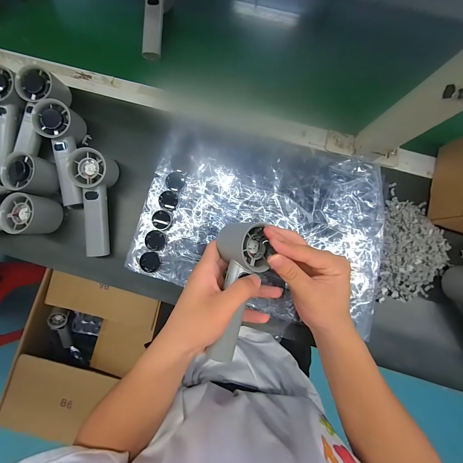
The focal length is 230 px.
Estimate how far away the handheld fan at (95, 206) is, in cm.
34.9
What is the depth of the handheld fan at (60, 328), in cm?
79.0
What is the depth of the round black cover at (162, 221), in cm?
34.6
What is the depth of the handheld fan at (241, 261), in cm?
26.3
